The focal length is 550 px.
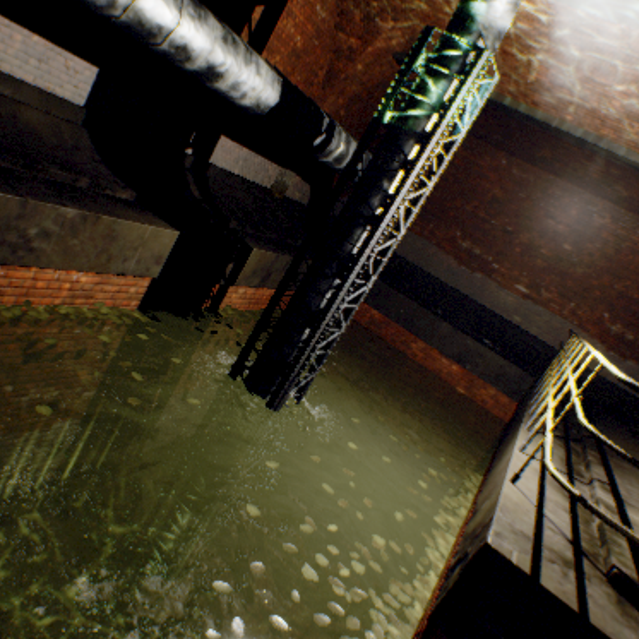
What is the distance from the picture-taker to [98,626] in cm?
719

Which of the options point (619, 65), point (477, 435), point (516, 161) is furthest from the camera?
point (516, 161)

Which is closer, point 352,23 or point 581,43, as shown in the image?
point 581,43

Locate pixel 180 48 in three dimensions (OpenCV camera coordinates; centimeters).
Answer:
(-127, -245, 485)

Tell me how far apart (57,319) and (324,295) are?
3.09m

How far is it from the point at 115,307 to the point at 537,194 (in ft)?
39.6

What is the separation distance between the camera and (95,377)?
23.8 ft

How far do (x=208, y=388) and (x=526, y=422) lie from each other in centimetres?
563

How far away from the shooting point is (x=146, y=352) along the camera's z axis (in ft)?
26.1

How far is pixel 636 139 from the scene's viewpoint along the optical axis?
9.49 metres

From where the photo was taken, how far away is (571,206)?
14.7m

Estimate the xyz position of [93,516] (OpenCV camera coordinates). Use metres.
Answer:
(-3.53, 3.05, 8.26)

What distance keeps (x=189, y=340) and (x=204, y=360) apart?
0.95 meters

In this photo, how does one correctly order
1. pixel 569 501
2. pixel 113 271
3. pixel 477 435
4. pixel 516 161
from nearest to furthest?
pixel 569 501
pixel 113 271
pixel 477 435
pixel 516 161

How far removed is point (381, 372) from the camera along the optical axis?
46.9 ft

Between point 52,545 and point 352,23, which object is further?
point 352,23

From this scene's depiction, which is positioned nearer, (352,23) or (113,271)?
(113,271)

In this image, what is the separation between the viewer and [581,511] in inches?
212

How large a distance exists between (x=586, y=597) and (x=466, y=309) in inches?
475

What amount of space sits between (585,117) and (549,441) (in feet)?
24.2

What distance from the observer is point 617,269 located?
14309 mm

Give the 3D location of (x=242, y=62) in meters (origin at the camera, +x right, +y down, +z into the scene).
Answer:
(-0.81, -2.64, 5.56)

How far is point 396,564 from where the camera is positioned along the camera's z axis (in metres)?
11.1
